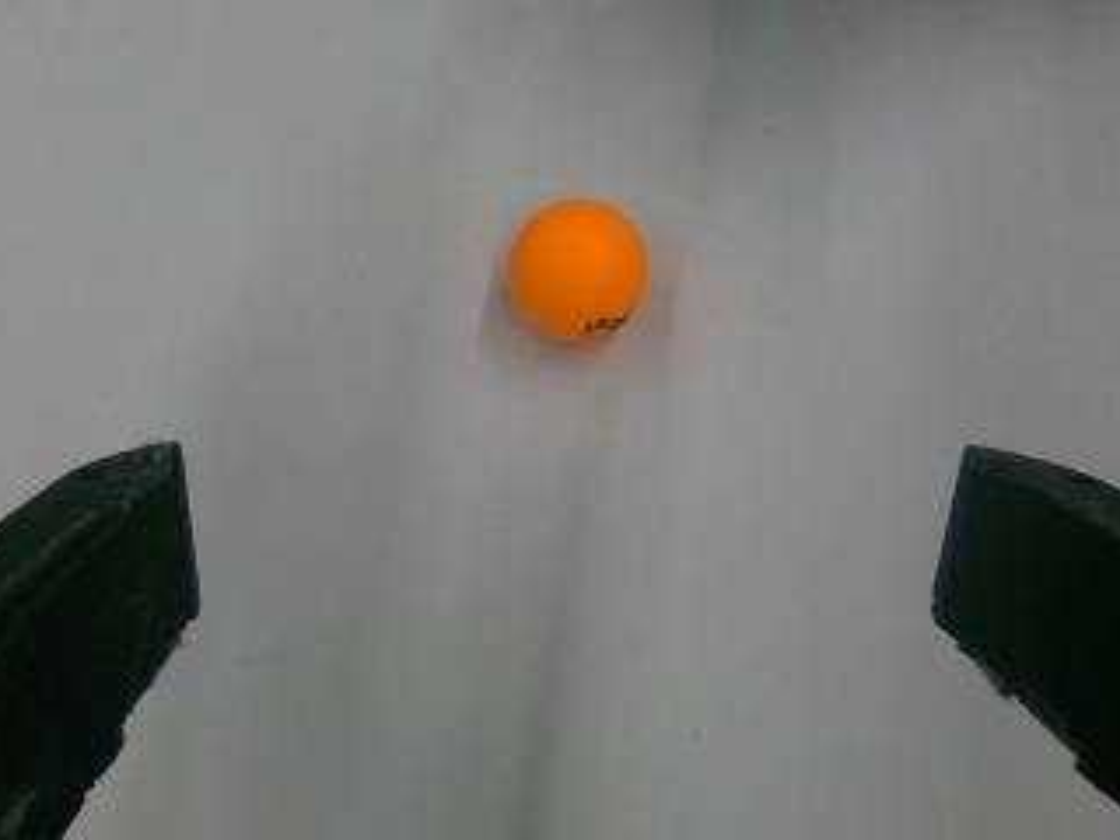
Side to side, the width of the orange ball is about 0.038 metres.
